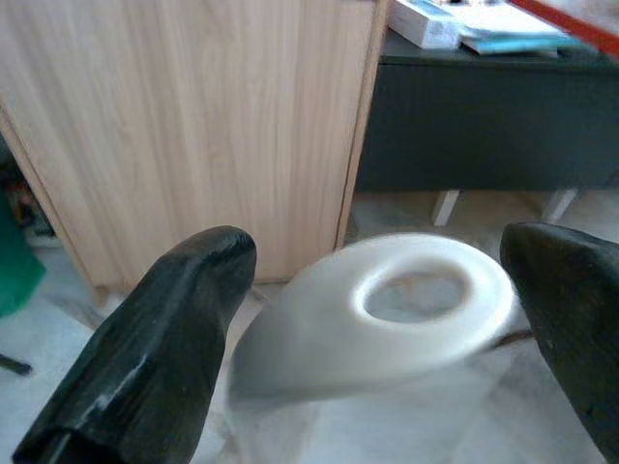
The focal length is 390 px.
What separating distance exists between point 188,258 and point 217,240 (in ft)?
0.042

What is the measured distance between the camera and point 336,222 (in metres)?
0.845

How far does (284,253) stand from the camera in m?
0.889

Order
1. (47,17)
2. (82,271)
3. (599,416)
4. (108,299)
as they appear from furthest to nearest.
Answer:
(108,299) > (82,271) > (47,17) > (599,416)

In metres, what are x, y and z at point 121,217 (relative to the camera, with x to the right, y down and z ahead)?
(-0.361, -0.025, 0.740)

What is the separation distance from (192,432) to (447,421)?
902mm

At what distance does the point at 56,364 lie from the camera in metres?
0.805

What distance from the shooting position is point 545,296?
0.268 feet

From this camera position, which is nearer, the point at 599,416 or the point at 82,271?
the point at 599,416

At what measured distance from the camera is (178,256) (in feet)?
0.242

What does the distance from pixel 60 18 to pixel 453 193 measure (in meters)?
1.037

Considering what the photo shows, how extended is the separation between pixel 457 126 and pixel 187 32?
0.637m

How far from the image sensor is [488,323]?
3.22 inches

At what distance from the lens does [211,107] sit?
61.9 cm

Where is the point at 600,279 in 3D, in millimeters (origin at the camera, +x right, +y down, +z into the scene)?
(50, 8, 67)

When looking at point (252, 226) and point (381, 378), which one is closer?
point (381, 378)

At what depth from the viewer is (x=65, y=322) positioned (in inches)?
34.23

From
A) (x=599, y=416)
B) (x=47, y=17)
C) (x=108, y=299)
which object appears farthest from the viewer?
(x=108, y=299)

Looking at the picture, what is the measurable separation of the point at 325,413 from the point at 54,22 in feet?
2.647

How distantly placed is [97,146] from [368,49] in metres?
0.462

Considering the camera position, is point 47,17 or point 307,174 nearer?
point 47,17

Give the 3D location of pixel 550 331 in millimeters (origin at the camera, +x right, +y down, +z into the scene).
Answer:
(50, 21, 80)

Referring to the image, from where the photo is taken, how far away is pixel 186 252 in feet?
0.247
